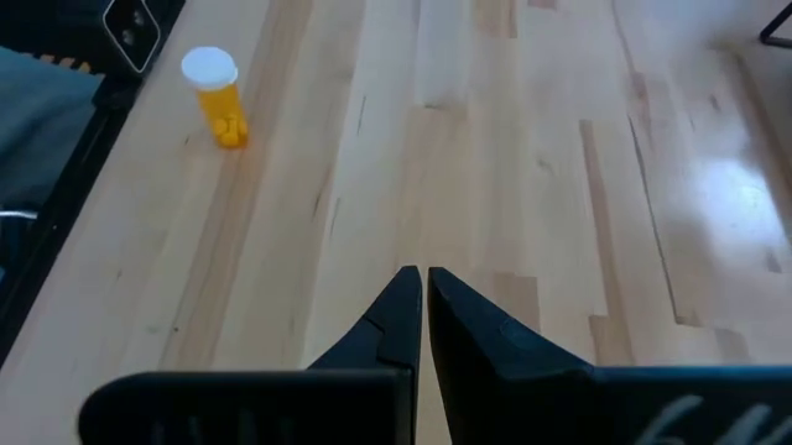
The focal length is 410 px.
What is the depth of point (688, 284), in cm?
26.0
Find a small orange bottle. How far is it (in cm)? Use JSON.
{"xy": [210, 72], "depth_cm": 21.1}
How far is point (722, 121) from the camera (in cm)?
33.3
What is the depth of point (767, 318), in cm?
25.7
